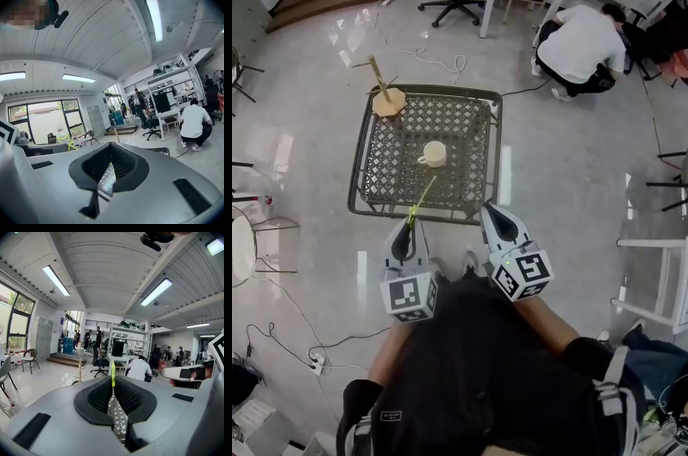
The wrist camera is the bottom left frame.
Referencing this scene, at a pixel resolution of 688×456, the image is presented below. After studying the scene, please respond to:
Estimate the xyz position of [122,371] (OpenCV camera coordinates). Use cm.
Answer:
(46.3, 118.1, 271.4)

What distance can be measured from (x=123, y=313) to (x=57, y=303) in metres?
3.509

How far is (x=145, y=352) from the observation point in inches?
129.83

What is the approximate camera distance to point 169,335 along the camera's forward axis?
472.3 centimetres

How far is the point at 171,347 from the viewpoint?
4.466m

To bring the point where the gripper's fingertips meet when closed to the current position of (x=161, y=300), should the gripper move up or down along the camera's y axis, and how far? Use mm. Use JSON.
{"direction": "up", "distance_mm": 1590}

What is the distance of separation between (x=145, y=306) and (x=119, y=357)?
2.368 meters

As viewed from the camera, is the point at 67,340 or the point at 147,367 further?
the point at 67,340

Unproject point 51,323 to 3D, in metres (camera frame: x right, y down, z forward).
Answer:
(-2.806, -0.964, 2.349)

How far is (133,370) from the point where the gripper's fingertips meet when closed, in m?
1.590

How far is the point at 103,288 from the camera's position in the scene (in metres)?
1.731

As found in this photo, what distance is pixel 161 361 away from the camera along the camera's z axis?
8.572ft

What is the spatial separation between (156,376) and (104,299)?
386.6 centimetres

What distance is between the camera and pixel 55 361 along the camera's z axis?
233.6cm

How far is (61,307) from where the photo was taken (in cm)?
279.1

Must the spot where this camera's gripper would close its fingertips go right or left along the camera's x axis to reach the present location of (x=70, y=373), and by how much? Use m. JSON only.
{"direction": "left", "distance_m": 1.392}

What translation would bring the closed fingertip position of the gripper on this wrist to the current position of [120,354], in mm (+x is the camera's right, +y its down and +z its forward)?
(250, 288, 1956)

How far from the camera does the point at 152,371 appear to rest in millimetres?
2833

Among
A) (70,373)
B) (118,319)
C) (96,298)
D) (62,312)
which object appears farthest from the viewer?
(118,319)

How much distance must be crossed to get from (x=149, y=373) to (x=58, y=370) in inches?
112.31

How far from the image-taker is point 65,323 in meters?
4.448

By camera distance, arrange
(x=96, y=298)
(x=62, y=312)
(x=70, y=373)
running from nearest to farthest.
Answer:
(x=70, y=373) < (x=96, y=298) < (x=62, y=312)

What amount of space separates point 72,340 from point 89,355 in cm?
144.7

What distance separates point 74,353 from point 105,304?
3186 mm

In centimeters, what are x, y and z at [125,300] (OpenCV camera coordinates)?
(53.4, -169.9, 225.1)

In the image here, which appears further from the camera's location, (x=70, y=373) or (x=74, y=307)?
(x=74, y=307)

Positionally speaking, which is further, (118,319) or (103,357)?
(118,319)
